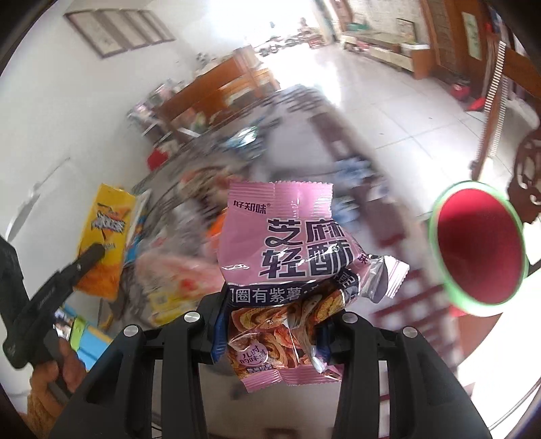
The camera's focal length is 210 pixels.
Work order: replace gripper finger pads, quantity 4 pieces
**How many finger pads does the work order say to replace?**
The work order says to replace 4 pieces.

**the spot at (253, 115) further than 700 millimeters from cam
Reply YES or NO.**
NO

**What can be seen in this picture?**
Crumpled wrappers, a table, a tiled floor, a round red object and black gripper fingers.

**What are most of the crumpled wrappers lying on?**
A long table.

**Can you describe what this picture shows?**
A gripper's black fingers reach in from the lower part of a room where crumpled, colourful wrappers are strewn along a table.

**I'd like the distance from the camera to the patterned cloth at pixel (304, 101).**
about 485 millimeters

